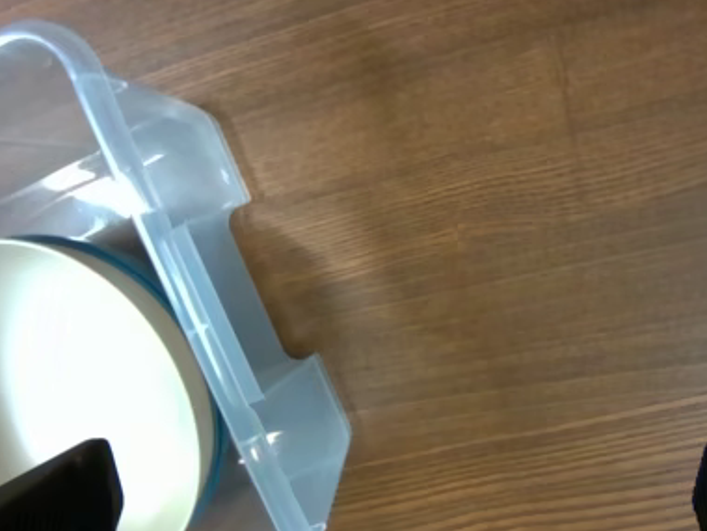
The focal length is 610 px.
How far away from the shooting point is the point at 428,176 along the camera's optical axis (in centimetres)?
35.1

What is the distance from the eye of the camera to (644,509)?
35.2 centimetres

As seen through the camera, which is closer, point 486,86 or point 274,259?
point 486,86

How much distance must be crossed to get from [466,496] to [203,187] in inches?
9.69

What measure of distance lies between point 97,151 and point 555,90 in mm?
281

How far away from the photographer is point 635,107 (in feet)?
1.040

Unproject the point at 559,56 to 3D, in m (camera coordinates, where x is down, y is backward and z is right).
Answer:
(-0.116, -0.322, 0.114)

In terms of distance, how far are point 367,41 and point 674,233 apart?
8.15 inches

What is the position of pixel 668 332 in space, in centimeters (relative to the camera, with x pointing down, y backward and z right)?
(3.9, -33.2, 18.2)

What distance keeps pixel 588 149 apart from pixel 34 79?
0.276 m

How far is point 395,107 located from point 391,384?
16.8 cm

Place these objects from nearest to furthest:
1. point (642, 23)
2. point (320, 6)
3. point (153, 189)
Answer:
point (153, 189) → point (642, 23) → point (320, 6)

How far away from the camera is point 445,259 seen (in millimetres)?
356

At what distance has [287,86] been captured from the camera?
362 millimetres

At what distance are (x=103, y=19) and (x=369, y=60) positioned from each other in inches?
6.62

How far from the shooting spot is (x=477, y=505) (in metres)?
0.377

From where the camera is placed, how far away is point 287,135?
0.367 meters

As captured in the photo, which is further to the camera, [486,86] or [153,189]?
[486,86]

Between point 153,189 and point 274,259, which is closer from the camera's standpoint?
point 153,189

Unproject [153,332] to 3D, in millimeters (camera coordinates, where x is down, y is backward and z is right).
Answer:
(32, -305, -95)

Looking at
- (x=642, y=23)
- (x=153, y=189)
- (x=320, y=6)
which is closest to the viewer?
(x=153, y=189)

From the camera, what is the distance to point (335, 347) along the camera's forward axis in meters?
0.382

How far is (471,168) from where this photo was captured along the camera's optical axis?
0.344 metres
